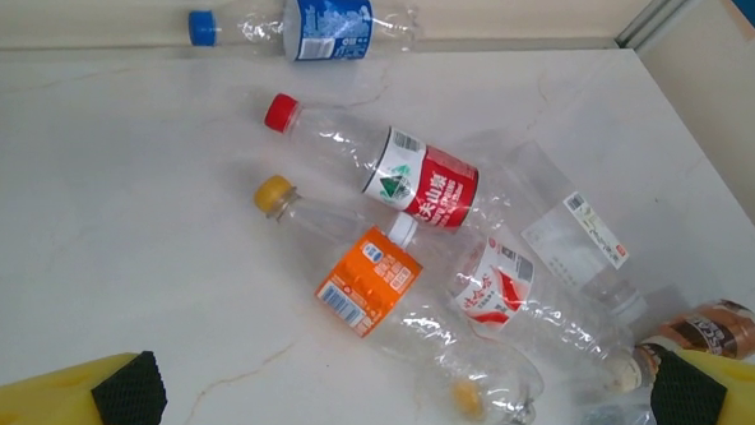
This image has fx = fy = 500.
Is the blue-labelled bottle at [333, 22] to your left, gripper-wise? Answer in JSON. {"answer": true}
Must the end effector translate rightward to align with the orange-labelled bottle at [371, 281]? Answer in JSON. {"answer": false}
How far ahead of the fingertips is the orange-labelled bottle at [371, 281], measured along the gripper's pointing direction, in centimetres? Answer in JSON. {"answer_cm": 21.7}
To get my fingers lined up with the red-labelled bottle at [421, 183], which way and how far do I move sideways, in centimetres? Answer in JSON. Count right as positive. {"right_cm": 1.8}
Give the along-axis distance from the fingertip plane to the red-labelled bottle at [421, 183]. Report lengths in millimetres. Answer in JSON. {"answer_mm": 323}
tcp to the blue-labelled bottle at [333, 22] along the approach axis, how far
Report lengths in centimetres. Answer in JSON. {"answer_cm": 43.5}
